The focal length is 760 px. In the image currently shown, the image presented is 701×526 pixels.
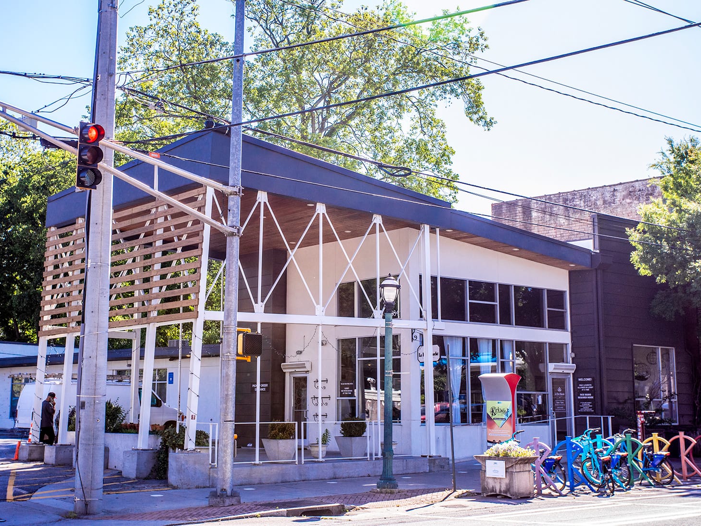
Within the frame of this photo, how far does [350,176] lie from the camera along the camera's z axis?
1938 cm

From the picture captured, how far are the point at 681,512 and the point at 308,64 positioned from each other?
2724 cm

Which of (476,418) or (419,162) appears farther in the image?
(419,162)

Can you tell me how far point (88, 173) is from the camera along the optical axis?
1109 centimetres

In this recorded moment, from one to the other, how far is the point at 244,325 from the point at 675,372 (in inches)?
647

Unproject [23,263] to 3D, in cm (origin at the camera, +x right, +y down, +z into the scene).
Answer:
(-1679, 3, 3914)

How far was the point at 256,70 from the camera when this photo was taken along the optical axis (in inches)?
1408

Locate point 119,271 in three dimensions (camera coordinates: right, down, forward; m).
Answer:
(-7.62, 0.29, 25.08)

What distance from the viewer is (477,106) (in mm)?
37210

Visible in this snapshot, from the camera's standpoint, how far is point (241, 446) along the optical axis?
24.9 m

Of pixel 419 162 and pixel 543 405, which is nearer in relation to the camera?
pixel 543 405

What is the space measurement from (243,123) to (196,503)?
23.7 ft

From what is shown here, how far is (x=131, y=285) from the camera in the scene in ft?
62.3

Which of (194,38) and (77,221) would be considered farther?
(194,38)

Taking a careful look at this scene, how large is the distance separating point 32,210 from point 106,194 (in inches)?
1023

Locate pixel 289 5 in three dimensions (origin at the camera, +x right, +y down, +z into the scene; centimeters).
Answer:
(-290, -1235, 3635)

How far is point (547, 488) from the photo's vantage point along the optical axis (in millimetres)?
16591

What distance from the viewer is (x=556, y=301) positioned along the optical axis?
27.0m

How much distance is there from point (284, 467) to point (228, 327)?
4.51 meters

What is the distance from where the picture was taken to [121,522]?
12334 mm

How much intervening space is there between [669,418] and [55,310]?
70.8 ft

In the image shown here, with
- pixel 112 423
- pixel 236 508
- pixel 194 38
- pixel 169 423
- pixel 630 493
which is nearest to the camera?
pixel 236 508

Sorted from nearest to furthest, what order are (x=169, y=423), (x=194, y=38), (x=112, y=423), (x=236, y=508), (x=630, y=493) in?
(x=236, y=508)
(x=630, y=493)
(x=112, y=423)
(x=169, y=423)
(x=194, y=38)
